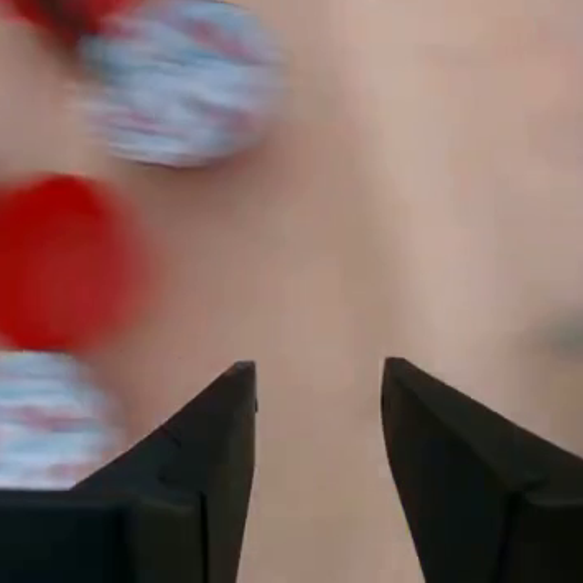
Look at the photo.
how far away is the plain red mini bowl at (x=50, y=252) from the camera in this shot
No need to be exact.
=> 0.38 metres.
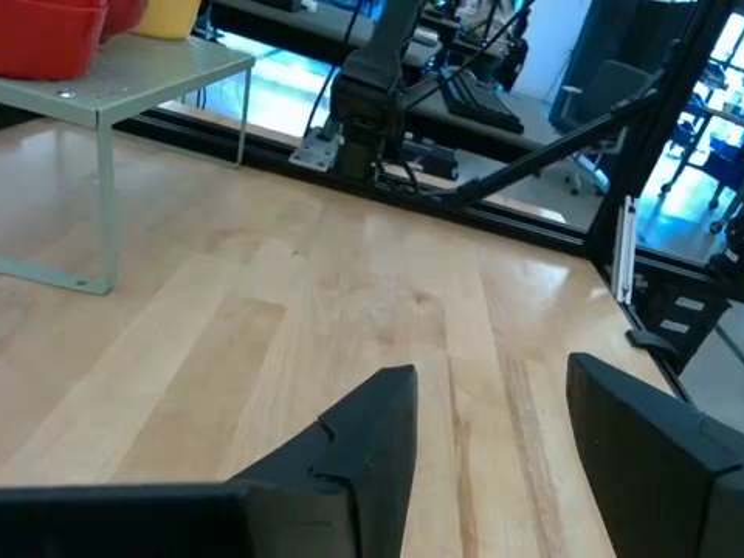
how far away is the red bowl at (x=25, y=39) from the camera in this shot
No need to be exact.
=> 0.28 metres.
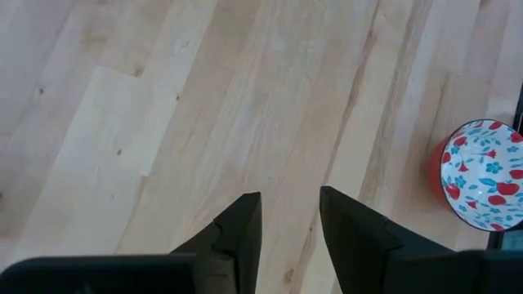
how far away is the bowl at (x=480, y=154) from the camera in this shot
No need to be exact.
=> 0.32 metres.
